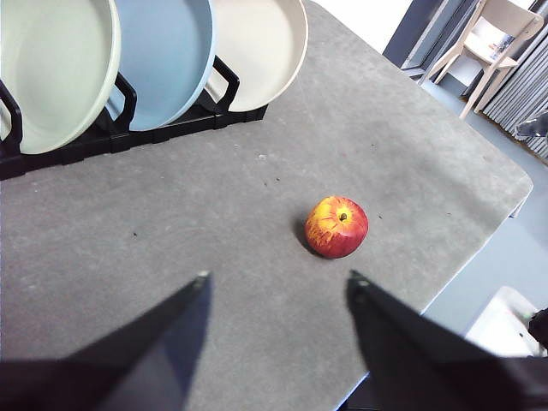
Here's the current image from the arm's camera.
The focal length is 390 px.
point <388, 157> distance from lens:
27.7 inches
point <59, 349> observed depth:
12.4 inches
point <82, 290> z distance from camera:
13.8 inches
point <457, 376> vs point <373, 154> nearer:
point <457, 376>
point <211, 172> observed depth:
20.0 inches
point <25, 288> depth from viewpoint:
13.2 inches
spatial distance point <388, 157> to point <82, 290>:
21.2 inches
